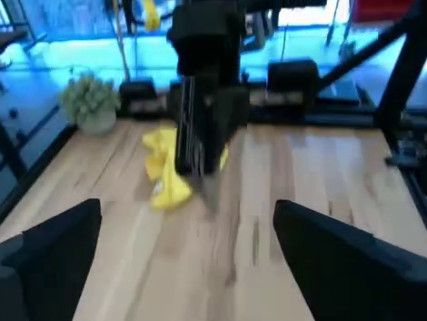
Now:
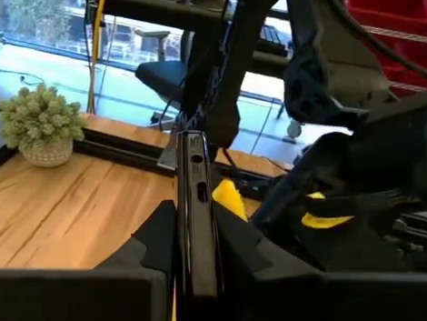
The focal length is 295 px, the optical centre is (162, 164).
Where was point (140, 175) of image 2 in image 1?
[168, 124]
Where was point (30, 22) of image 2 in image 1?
[66, 14]
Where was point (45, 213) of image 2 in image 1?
[104, 165]
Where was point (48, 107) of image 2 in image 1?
[89, 89]
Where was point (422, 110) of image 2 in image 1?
moved
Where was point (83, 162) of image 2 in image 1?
[124, 125]
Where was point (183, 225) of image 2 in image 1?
moved
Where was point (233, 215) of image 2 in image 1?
on the gripper
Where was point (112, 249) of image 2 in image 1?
[153, 179]
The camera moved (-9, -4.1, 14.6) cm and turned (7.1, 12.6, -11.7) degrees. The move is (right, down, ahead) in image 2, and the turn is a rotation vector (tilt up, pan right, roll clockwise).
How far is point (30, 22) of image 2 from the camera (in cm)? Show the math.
Match in image 1: (66, 14)
Lens distortion: small
With the camera's turn undone = (66, 14) rotated by (-7.1, -12.6, 11.7) degrees = (28, 24)
Shift in x = 28 - 30 = -2 px, too small to triangulate
Estimated depth ≈ 361.8 cm
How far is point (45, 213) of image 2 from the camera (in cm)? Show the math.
Match in image 1: (104, 165)
Lens distortion: small
With the camera's turn undone = (104, 165) rotated by (-7.1, -12.6, 11.7) degrees = (29, 183)
Shift in y = 183 - 213 = -30 px
Pixels from centre = 183 - 164 = 19 px
Depth = (focal length × move down - pixels from centre × move ahead) / shift = (295 × (-4.1) - 19 × 14.6) / (-30) = (-1209.5 - 277.4) / (-30) = -1486.9 / (-30) = 49.6 cm
